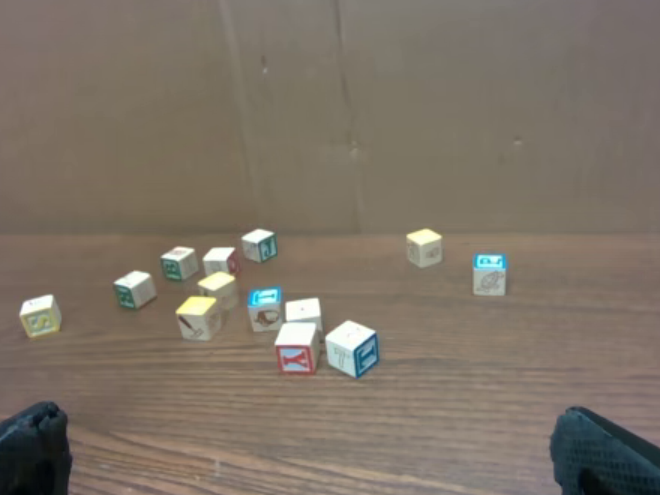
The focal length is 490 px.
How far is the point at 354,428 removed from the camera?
1.117ft

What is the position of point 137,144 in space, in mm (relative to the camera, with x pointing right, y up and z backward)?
(-283, 151, -710)

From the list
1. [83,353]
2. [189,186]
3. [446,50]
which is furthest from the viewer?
[189,186]

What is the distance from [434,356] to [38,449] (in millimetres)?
352

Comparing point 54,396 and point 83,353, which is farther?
point 83,353

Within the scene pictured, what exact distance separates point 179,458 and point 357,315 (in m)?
0.207

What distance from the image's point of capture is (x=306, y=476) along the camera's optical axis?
308mm

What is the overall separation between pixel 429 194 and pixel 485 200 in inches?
2.62

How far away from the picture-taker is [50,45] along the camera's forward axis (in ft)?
2.250

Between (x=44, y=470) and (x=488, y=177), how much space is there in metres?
0.565

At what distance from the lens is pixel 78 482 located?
32.4cm

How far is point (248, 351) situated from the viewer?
1.436ft

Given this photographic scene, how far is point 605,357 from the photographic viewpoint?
375mm

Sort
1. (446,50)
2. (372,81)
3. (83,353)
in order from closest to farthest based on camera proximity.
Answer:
(83,353) → (446,50) → (372,81)

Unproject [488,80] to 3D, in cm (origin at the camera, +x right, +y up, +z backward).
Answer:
(17.3, 18.3, -53.4)

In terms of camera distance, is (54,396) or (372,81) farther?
(372,81)

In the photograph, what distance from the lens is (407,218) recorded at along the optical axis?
0.630m

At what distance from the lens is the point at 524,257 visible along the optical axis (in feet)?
1.766

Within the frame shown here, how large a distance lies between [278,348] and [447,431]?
0.145 m

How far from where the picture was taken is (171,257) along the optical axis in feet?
1.891

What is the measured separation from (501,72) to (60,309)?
562 mm

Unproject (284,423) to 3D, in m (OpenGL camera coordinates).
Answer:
(-0.033, -0.128, -0.351)

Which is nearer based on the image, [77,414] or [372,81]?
[77,414]
